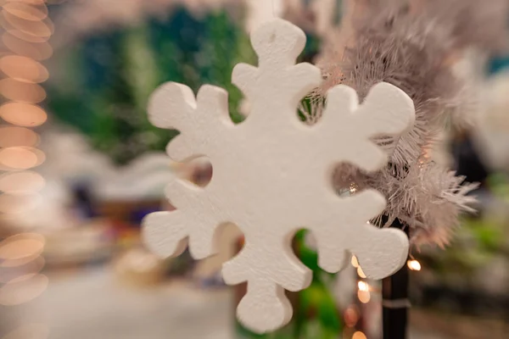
Find the real distance, not the image one, between the white snowflake ornament at (278,175) and the surface at (244,259). (in centimetres) Tell me briefly.
Answer: Just about 6.2 centimeters.
quick q: the surface at (255,223) under 60 centimeters from the cam?
Answer: yes
How far away from the viewer does the white snowflake ornament sit, in centimetres? Answer in a sentence.
Answer: That's 39.8 centimeters.
Can you tell how far the surface at (443,215) is from the camera, in centimetres? Tell me briefly.
Answer: About 44.0 centimeters.
Distance between the surface at (443,215) and the surface at (255,223) please
(in centimetres) Tell me briefly.
Answer: Close to 13.8 centimeters.
How much distance separates the camera from the surface at (244,259), in centimetres? Answer in a sentence.
Answer: Its depth is about 41.1 centimeters.
